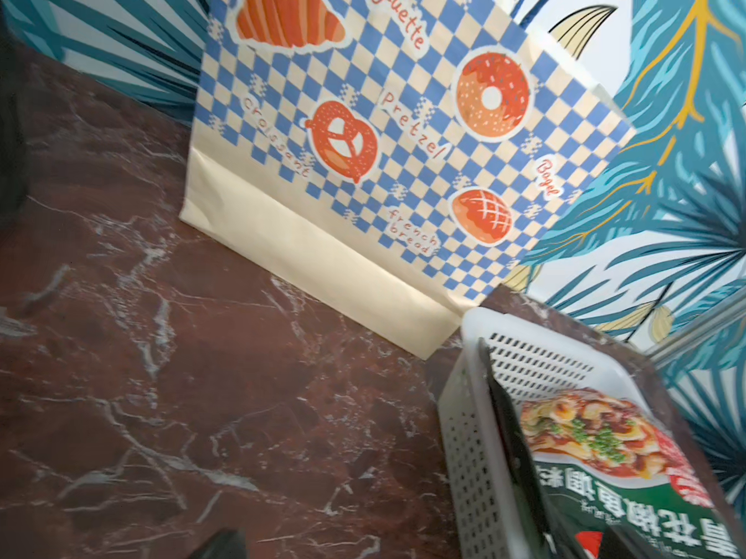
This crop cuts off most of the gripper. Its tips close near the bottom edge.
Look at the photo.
The gripper, to aim squarely at the bag near (399, 139), must move in the image up.
Depth-wise, along the approach, the white basket near (543, 363) lies in front of the fingers by 11.4 inches.
The bag near (399, 139) lies ahead of the gripper tips, along the gripper axis, by 9.0 inches.
The lateral correction needed for the white basket near (543, 363) is to the right.
